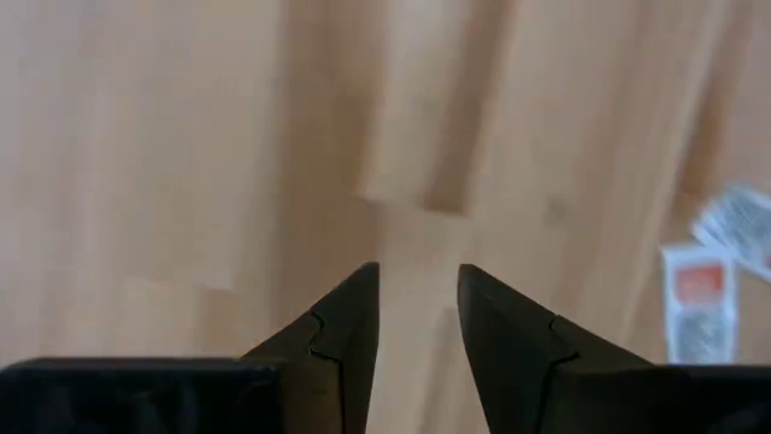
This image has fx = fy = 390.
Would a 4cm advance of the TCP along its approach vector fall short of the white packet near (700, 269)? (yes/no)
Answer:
yes
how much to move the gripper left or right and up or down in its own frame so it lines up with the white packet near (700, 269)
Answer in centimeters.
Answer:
right by 13.1 / down by 2.5
